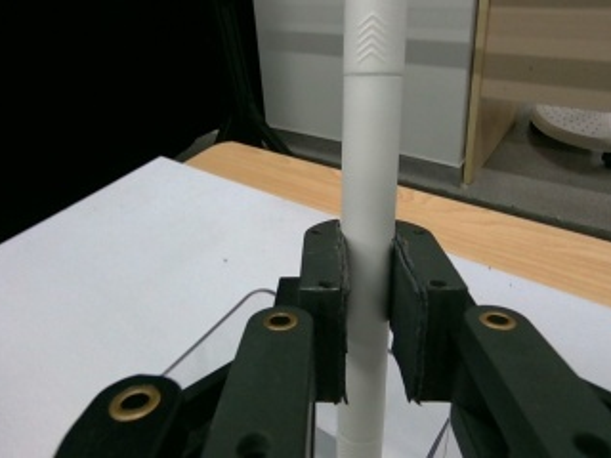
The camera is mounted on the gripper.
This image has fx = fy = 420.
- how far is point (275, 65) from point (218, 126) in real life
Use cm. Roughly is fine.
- ~33 centimetres
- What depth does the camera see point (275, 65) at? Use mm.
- ~1550 millimetres
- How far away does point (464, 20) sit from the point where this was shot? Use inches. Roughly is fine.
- ~46 inches
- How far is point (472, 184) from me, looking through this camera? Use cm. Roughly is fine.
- ~145 centimetres
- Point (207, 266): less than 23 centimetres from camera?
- No
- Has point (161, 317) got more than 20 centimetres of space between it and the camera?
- Yes
